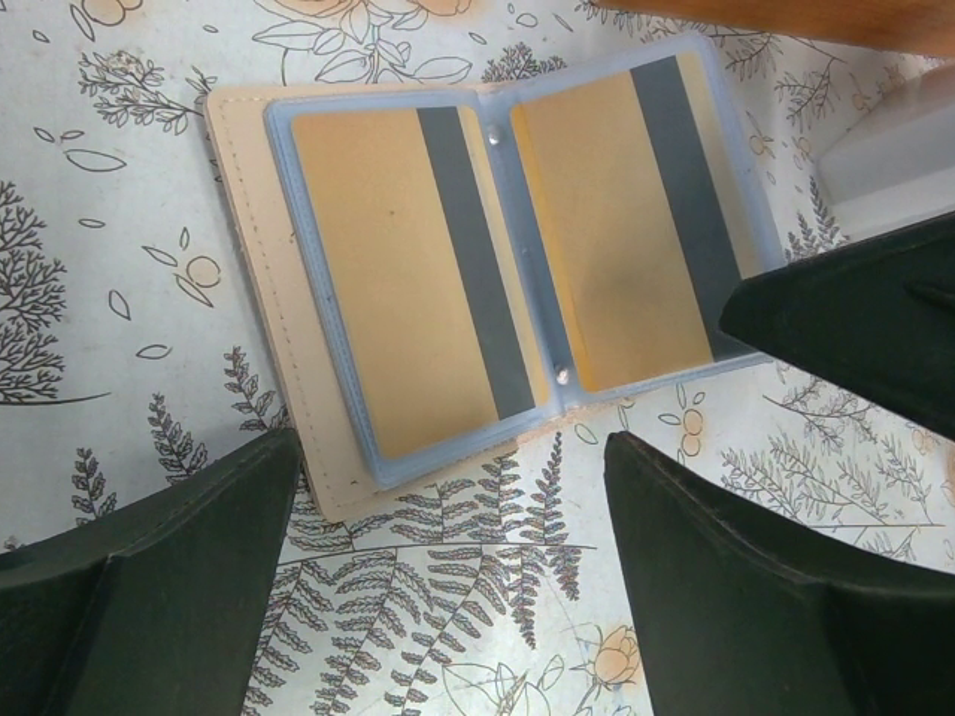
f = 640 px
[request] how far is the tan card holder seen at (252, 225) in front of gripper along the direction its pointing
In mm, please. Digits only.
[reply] 37
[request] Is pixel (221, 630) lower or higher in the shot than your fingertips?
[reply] lower
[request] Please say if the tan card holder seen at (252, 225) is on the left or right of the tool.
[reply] left
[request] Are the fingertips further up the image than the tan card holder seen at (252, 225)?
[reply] no
